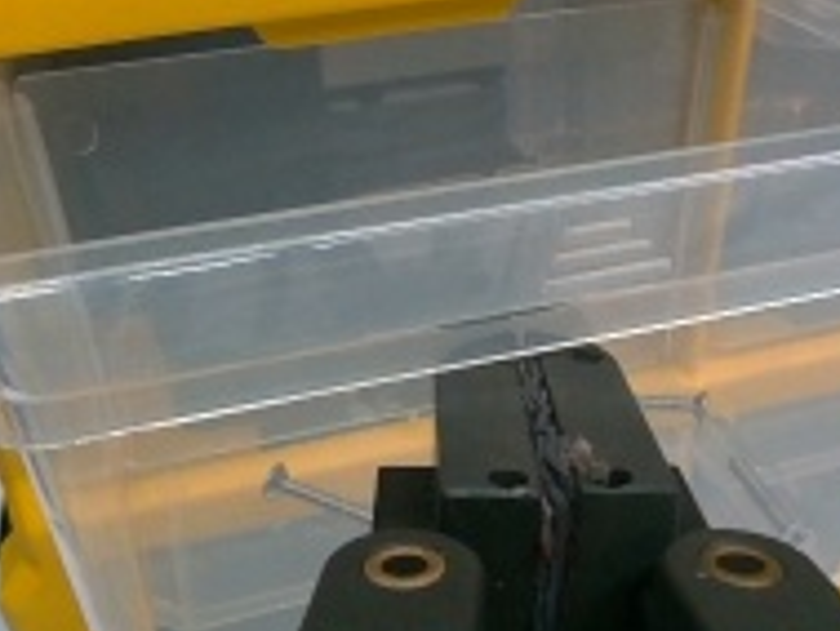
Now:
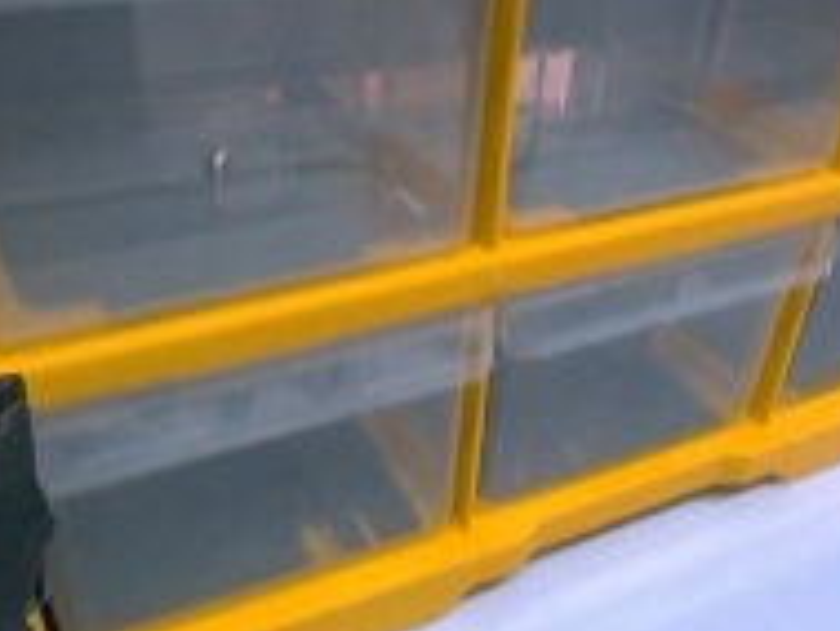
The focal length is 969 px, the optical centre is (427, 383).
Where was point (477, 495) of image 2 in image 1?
hidden
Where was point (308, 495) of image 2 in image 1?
hidden
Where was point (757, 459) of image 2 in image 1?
out of view
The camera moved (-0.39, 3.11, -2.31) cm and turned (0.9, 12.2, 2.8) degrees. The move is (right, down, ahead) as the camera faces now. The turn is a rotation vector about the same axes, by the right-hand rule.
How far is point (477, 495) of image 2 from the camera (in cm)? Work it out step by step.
In image 1: hidden, so can't triangulate
Estimated depth ≈ 28.9 cm
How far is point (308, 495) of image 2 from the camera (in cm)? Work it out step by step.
In image 1: hidden, so can't triangulate
Estimated depth ≈ 25.7 cm
